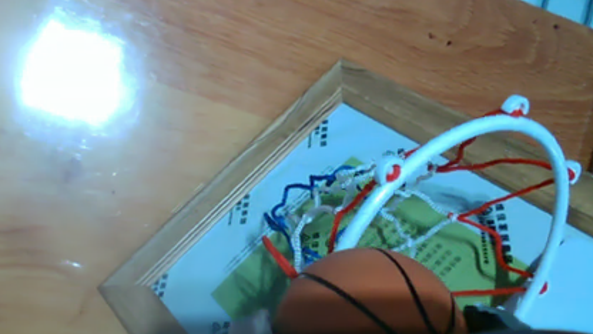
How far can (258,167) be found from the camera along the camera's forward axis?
482 mm

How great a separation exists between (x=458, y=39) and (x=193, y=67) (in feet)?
0.741

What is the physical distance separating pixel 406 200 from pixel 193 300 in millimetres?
159

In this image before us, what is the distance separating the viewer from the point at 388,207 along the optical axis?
15.96 inches

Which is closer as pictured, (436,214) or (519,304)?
(519,304)

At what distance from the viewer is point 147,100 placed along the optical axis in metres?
0.486

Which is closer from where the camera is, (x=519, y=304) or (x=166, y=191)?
(x=519, y=304)

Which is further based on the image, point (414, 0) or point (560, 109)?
point (560, 109)

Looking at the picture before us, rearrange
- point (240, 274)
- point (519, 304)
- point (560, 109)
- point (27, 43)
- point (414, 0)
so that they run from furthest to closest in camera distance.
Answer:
point (560, 109) → point (414, 0) → point (27, 43) → point (240, 274) → point (519, 304)

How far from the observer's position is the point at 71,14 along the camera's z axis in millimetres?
473

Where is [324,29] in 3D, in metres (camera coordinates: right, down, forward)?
(0.022, -0.111, 0.525)

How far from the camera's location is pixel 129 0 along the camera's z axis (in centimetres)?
48.4

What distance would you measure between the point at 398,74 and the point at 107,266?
27.9 cm

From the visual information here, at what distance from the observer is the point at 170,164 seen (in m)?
0.490

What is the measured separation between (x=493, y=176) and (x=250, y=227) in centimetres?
16.6

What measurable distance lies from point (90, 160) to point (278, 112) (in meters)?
0.150

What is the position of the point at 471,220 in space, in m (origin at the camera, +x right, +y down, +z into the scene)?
(0.103, 0.032, 0.389)

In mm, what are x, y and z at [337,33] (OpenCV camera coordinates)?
(33, -108, 528)

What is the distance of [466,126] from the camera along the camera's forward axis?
236 mm

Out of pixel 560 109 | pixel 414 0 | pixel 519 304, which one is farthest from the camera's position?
pixel 560 109

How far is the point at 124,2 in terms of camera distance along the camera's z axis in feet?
1.584

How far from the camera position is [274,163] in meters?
0.482

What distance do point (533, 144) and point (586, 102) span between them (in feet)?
0.722
